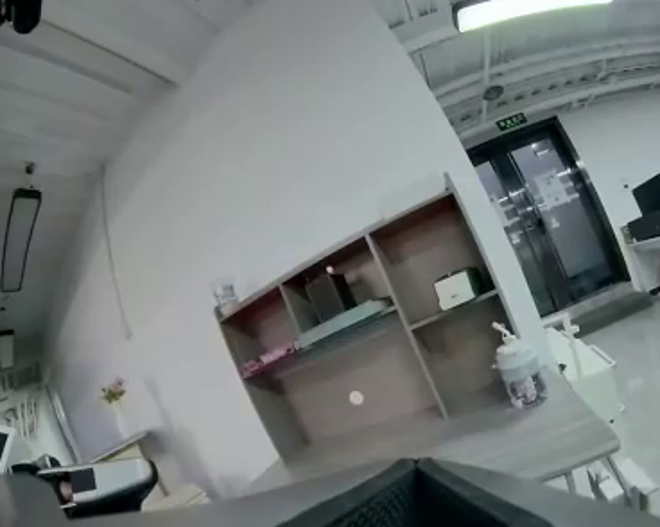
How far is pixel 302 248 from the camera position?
97.2 centimetres

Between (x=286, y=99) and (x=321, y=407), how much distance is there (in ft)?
3.87

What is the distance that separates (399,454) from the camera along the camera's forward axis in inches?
20.83

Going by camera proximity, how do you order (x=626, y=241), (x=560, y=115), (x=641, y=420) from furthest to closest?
1. (x=560, y=115)
2. (x=626, y=241)
3. (x=641, y=420)

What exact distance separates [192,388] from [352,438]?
0.89 metres

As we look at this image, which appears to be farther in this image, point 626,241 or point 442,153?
point 626,241

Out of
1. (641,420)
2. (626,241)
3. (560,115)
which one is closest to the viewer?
(641,420)

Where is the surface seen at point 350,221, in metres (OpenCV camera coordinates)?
(0.063, -0.135, 0.895)

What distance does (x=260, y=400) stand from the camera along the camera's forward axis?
0.91 meters

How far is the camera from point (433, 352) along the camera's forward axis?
28.79 inches

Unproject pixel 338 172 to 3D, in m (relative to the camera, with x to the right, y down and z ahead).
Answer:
(0.020, -0.301, 0.933)

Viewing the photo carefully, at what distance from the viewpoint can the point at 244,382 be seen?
910mm

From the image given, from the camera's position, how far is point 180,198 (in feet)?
4.39

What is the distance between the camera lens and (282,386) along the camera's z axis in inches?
38.80

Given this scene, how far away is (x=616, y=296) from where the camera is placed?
209.6 cm

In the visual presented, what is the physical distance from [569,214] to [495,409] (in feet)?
11.33

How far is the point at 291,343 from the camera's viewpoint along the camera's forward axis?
780 millimetres

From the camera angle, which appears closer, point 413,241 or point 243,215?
point 413,241

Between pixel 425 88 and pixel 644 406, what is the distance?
1.90m

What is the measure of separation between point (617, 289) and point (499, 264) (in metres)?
3.26

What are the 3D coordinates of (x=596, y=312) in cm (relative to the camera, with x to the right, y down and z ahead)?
(300.0, 41.1, 211.3)

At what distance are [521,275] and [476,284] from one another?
0.647 feet

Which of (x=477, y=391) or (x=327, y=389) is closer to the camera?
(x=477, y=391)
